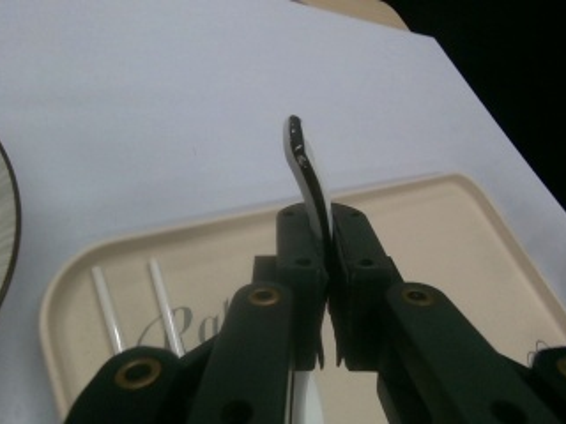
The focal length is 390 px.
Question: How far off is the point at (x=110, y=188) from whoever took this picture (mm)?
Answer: Roughly 192 mm from the viewpoint.

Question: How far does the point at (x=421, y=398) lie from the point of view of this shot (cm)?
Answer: Looks like 6 cm.

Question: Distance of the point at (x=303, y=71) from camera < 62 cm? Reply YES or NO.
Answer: YES

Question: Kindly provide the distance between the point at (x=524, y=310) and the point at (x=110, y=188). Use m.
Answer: About 0.34 m apart.

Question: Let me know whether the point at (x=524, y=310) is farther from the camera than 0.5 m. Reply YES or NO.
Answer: NO

